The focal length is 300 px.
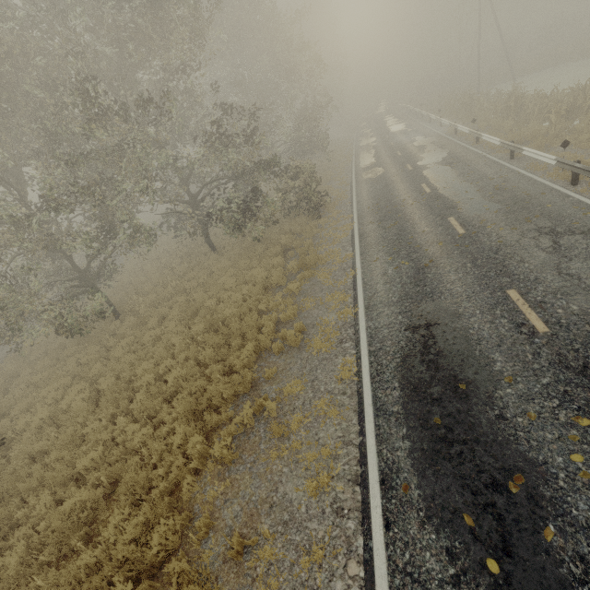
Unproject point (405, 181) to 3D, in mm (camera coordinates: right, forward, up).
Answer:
(6313, 16906, 6525)

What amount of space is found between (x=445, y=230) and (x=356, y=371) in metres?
6.70

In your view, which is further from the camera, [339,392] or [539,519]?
[339,392]

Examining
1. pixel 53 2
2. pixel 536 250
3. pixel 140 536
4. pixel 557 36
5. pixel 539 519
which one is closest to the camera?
pixel 539 519

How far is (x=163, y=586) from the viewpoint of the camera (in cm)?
496

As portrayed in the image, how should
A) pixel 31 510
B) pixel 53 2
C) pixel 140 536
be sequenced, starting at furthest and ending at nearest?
pixel 53 2 > pixel 31 510 > pixel 140 536

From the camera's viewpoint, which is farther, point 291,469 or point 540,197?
point 540,197

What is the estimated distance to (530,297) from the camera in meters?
6.76

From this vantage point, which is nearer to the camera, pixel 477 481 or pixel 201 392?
pixel 477 481

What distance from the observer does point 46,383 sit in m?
12.3

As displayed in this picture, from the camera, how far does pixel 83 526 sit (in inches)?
249

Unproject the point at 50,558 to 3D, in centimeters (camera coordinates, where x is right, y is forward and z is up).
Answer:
(-486, 586, -523)

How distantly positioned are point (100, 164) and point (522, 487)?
1585 centimetres

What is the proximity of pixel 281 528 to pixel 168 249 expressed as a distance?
72.6 ft

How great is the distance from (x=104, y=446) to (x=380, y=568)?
7.35 meters

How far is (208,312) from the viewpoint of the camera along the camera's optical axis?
11.9 meters

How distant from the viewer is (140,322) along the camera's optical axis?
48.8ft

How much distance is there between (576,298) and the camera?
20.7 ft

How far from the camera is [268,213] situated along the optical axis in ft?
48.8

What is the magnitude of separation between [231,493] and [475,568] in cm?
410

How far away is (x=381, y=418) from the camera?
5758mm
